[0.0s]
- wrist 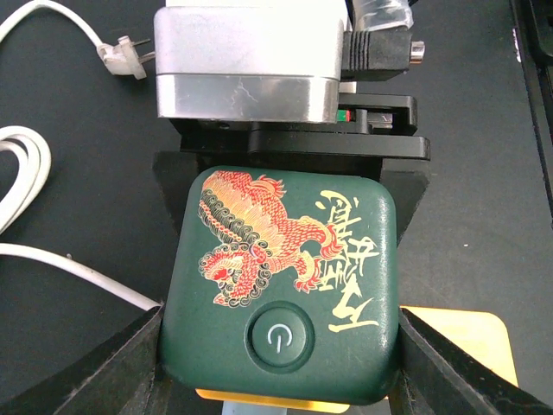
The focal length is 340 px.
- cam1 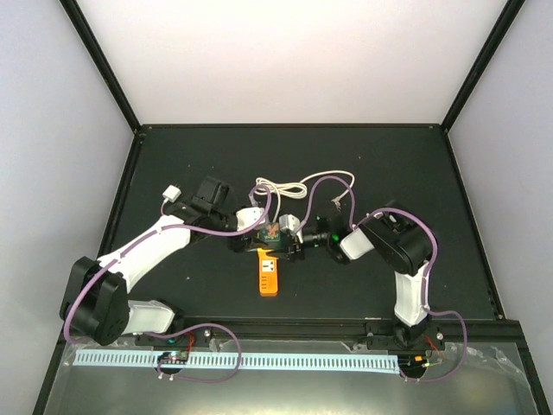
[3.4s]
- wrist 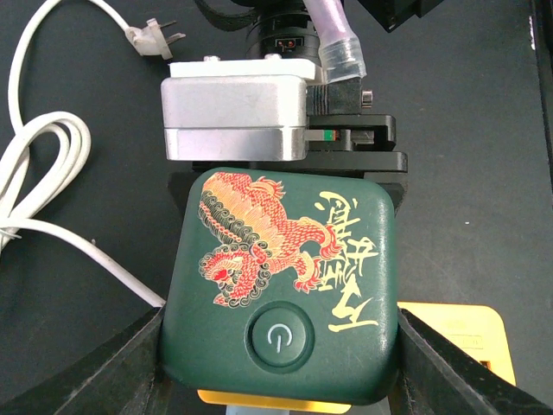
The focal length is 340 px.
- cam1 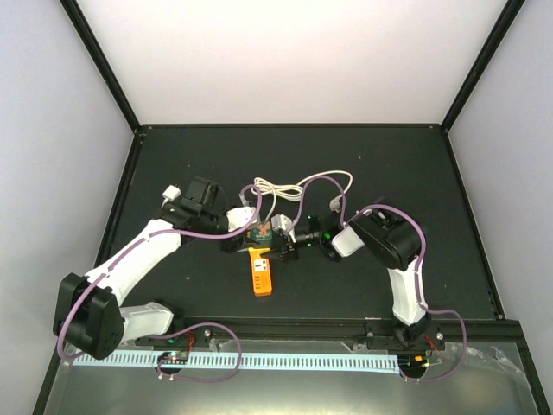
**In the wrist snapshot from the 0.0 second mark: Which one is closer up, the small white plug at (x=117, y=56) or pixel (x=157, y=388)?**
pixel (x=157, y=388)

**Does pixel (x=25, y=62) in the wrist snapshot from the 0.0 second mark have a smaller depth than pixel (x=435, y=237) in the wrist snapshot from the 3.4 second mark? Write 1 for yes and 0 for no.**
0

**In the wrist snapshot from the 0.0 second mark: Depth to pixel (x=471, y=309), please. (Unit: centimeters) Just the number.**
22.0

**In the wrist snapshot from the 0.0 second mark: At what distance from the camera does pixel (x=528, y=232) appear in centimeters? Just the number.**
24.0

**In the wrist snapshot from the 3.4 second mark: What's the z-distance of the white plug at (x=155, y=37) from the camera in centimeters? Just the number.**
29.3

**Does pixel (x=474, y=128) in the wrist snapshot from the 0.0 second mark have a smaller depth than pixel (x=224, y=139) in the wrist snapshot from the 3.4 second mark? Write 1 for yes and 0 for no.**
0

